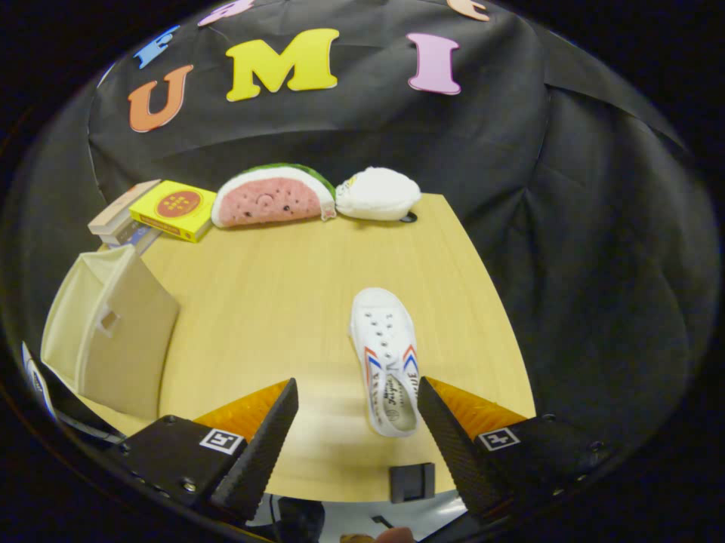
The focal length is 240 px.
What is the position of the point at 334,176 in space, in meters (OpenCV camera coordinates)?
(-0.096, -0.373, 0.767)

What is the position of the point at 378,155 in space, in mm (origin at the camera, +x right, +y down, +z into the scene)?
(53, -440, 719)

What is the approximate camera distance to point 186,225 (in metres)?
0.471

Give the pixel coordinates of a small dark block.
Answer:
(412, 483)

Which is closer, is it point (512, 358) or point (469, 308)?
point (512, 358)

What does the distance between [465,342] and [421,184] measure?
2.228ft

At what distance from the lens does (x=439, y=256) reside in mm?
485

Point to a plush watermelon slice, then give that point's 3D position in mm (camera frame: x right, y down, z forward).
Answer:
[272,197], at (-198, -187, 489)

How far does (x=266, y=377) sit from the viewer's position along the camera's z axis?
27.6 cm

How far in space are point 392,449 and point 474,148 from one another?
0.951m

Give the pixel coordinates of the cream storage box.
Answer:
(115, 332)

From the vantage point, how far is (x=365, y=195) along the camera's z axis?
0.503m

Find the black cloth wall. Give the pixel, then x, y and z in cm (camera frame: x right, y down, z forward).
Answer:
(364, 136), at (0.5, -49.6, 66.3)

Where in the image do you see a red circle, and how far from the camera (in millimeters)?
[174,210], 479 millimeters

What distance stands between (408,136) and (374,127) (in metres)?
0.113

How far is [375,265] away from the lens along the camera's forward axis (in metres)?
0.457

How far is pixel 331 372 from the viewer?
29.2cm

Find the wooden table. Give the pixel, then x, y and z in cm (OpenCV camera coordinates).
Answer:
(266, 302), at (-15.8, 5.7, 37.6)

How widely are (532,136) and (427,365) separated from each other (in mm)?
978

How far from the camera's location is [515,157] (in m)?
0.689

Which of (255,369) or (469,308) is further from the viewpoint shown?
(469,308)

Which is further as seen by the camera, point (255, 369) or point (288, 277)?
point (288, 277)

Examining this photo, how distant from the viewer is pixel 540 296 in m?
0.708
